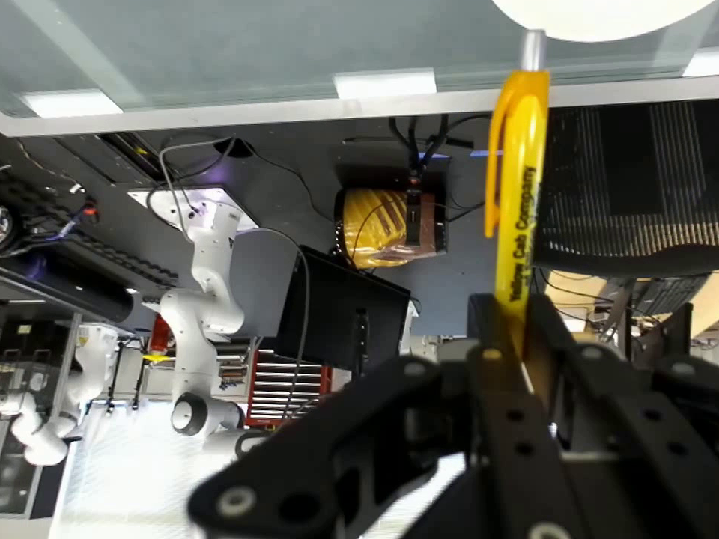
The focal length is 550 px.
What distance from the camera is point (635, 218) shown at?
897 mm

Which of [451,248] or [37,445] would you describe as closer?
[451,248]

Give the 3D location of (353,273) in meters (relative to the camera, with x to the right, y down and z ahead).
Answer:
(-0.020, 0.017, 2.251)

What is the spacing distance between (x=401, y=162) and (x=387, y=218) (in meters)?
0.18

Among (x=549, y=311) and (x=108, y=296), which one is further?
(x=108, y=296)

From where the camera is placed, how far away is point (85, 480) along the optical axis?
19.517 ft

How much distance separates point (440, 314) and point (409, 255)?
5.236ft

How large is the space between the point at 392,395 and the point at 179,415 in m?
1.61

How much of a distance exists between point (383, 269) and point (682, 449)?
2.42 m

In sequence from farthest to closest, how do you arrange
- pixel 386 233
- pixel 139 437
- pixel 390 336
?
1. pixel 139 437
2. pixel 390 336
3. pixel 386 233

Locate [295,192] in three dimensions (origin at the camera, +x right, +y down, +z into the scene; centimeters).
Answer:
(-19.7, -24.3, 174.7)

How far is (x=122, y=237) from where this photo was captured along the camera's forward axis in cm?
228.1

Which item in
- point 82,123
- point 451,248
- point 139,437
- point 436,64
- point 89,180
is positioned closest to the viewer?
point 436,64

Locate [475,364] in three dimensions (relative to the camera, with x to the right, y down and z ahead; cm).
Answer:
(2.6, 2.2, 12.2)

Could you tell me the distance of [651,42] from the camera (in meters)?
0.33

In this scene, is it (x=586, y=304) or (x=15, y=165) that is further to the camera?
(x=586, y=304)

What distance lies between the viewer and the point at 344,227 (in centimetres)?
167.0

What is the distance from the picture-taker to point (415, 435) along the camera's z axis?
120 mm

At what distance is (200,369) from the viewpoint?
175.7cm

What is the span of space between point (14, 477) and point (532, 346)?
698.0 cm

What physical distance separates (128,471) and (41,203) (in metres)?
4.76

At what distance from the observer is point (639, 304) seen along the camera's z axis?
2.01 metres

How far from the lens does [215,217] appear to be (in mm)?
1876
